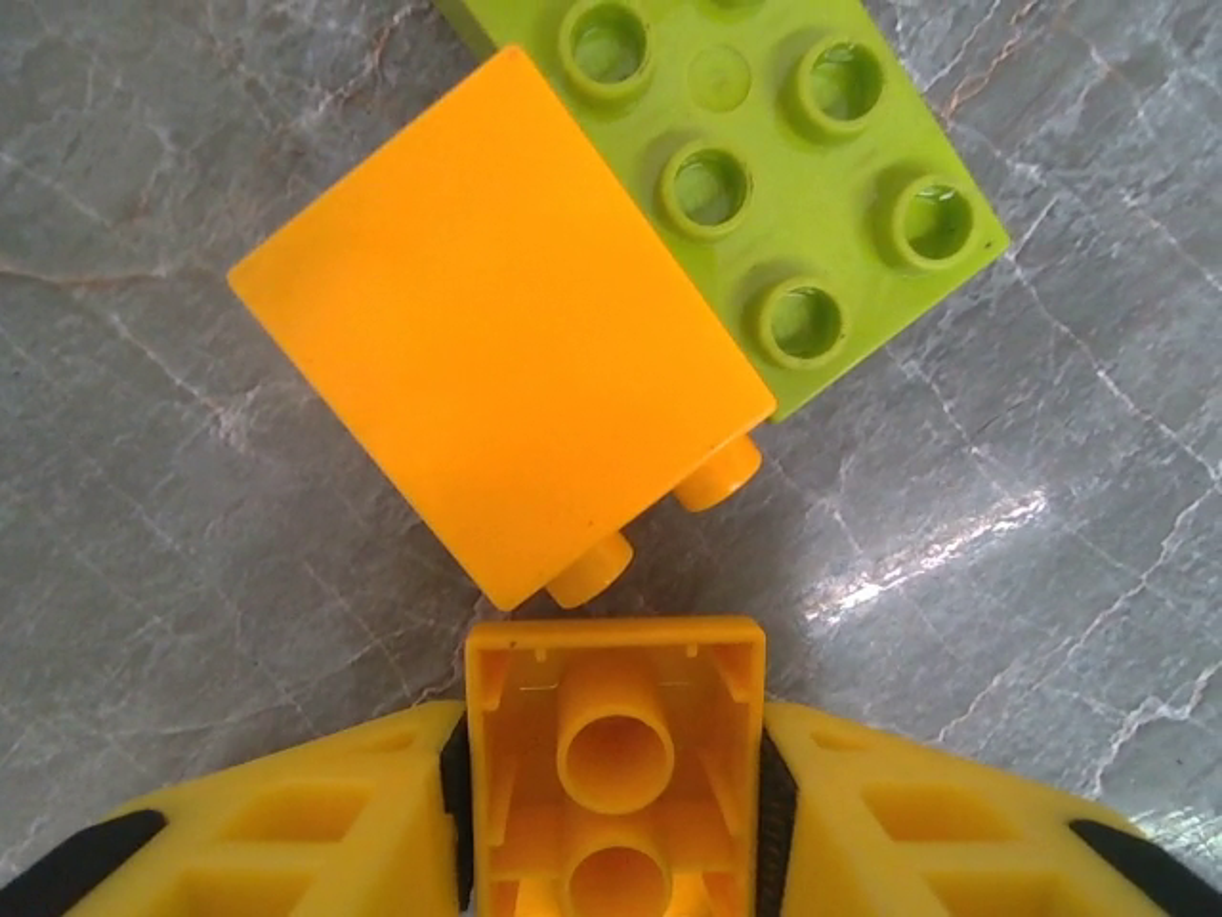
the orange block seen at <478, 297> - width: 3.1 cm
nearer item, the orange block seen at <478, 297> vs the orange lego seen at <613, 726>: the orange block
spatial distance the green lego seen at <760, 125> to the orange lego seen at <613, 726>: 6.7 cm
measured depth of the green lego seen at <760, 125>: 7.4 cm
